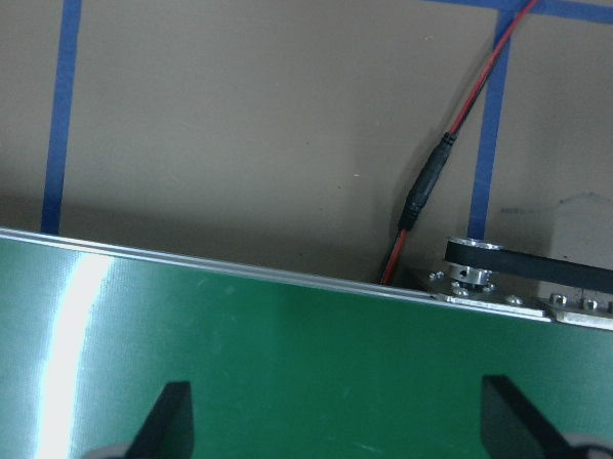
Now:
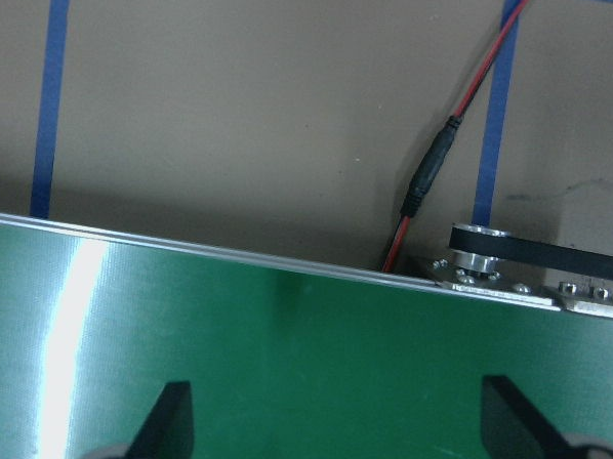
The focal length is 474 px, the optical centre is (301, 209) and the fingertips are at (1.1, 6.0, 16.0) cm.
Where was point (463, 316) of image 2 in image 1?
[459, 326]
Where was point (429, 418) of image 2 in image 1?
[428, 423]
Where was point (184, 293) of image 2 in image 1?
[185, 304]
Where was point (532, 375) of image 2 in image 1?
[529, 381]
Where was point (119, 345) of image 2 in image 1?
[120, 353]
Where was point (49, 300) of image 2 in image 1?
[50, 311]
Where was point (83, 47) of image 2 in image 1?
[92, 69]
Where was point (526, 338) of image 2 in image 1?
[520, 347]
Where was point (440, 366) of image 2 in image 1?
[437, 374]
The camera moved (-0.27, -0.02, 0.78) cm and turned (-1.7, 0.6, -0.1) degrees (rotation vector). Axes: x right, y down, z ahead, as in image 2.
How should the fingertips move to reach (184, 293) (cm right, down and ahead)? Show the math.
Same point in image 1: (185, 304)
Lens distortion: small
Corrected for the turn = (185, 304) rotated by (1.7, -0.6, 0.1) degrees = (180, 289)
Shift in x = 180 − 184 = -4 px, too small to triangulate
Depth ≈ 19.9 cm
Right of the camera = (x − centre x) × depth ÷ focal length = (184 − 301) × 19.9 ÷ 474 = -4.9 cm
Down from the camera = (y − centre y) × depth ÷ focal length = (293 − 209) × 19.9 ÷ 474 = 3.5 cm
Offset = (right, down, depth) − fingertips = (-4.9, 3.5, 19.9) − (1.1, 6.0, 16.0) = (-6.0, -2.5, 3.9) cm
Between the fingers? no
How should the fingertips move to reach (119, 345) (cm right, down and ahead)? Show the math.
Same point in image 1: (120, 353)
Lens distortion: small
Corrected for the turn = (120, 353) rotated by (1.7, -0.6, 0.1) degrees = (116, 338)
Shift in y = 338 − 345 = -7 px, too small to triangulate
Depth ≈ 20.0 cm
Right of the camera = (x − centre x) × depth ÷ focal length = (119 − 301) × 20.0 ÷ 474 = -7.7 cm
Down from the camera = (y − centre y) × depth ÷ focal length = (345 − 209) × 20.0 ÷ 474 = 5.7 cm
Offset = (right, down, depth) − fingertips = (-7.7, 5.7, 20.0) − (1.1, 6.0, 16.0) = (-8.8, -0.3, 4.0) cm
Between the fingers? no
